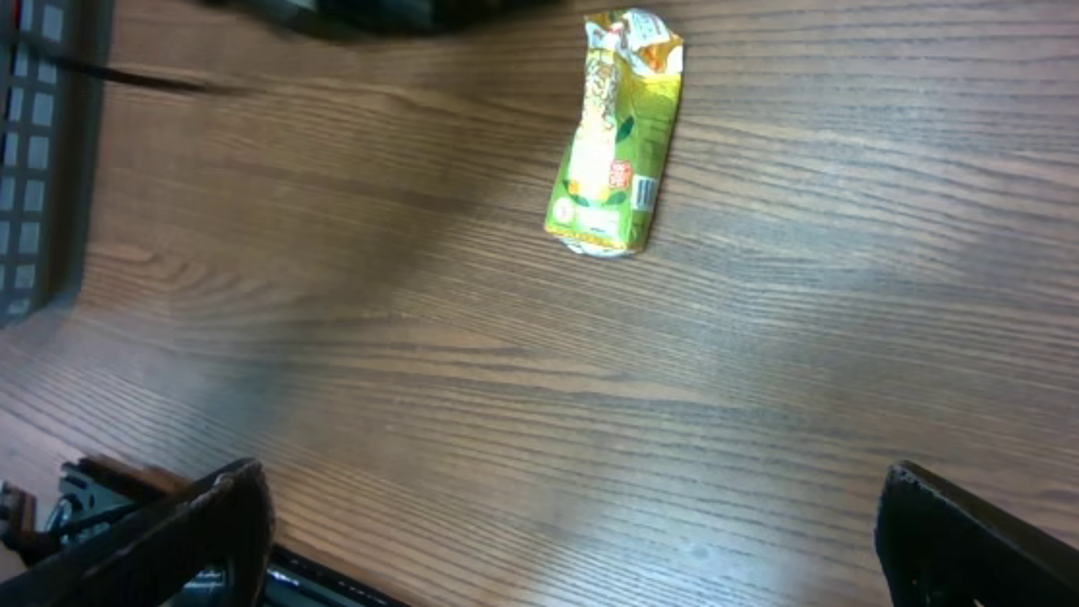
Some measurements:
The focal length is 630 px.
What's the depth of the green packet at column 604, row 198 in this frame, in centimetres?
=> 35.3 centimetres
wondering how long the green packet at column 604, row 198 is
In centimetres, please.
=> 14.1 centimetres
